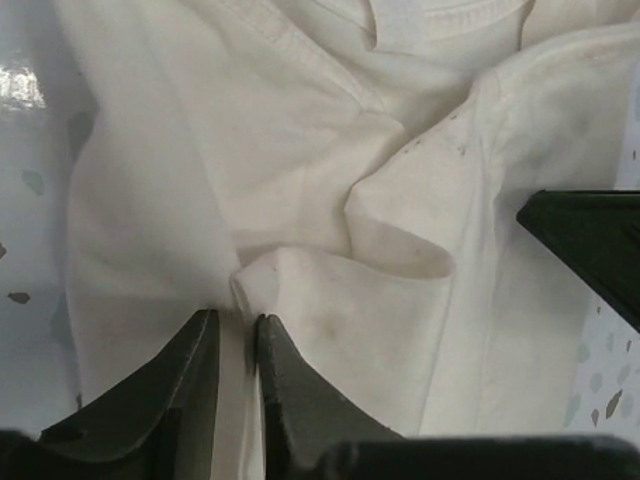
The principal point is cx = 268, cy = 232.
What is the vector from the point where the gripper's fingertips close together to the sewn-in white label? Camera axes: x right, y down, z forward. Unit: centimetres.
[5.0, -9.5, 2.8]
